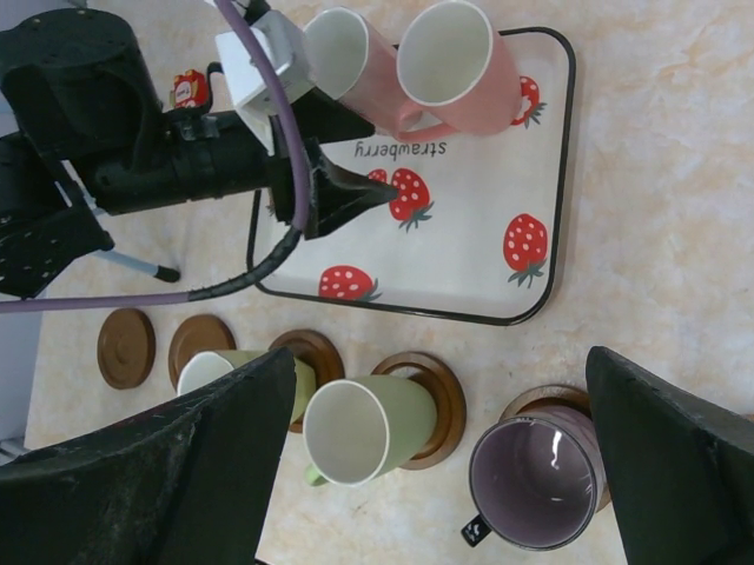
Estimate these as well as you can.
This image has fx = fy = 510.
Along the gripper's pointing direction, the tray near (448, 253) lies ahead of the fingertips by 25.7 cm.
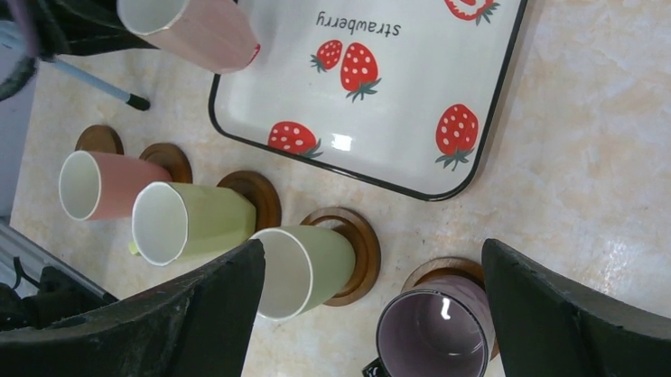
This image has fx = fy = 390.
Along the gripper's pointing direction, the handle near (376, 375) lies ahead of the fingertips by 1.5 cm.
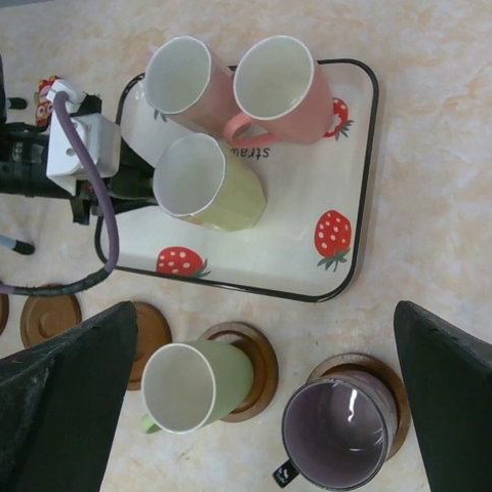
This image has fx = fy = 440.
Along the gripper's pointing direction, the tray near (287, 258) lies ahead of the fingertips by 23.1 cm.
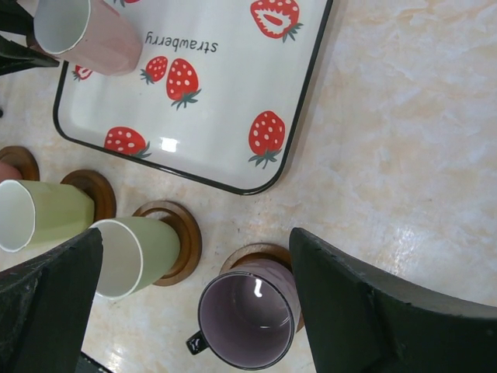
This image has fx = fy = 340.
Along the gripper's pointing direction, the purple cup near (248, 310) lies ahead of the fingertips by 6.0 cm.
